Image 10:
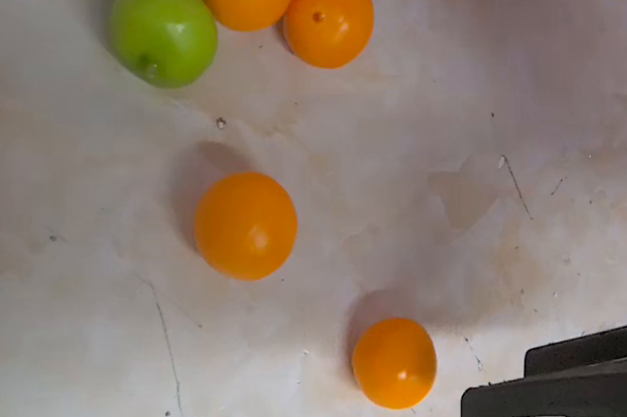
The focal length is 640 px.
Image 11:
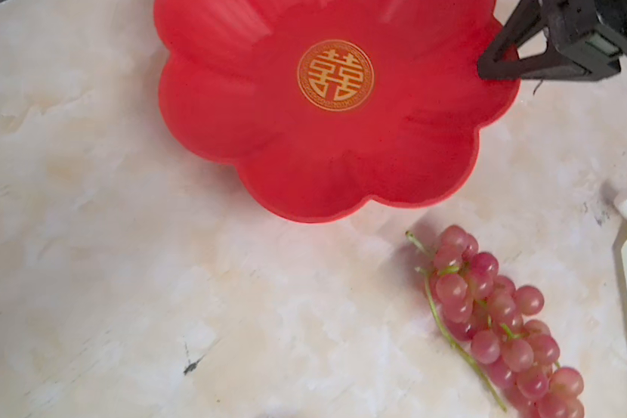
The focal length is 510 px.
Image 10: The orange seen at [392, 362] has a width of 3.2 centimetres.
